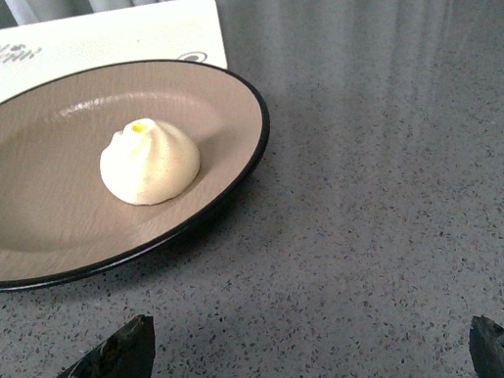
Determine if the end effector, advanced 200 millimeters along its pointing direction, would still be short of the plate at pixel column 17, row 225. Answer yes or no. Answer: No.
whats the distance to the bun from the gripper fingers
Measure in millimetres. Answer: ~149 millimeters.
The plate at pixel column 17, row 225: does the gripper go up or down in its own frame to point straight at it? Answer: Down.
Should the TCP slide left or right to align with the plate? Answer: Left.
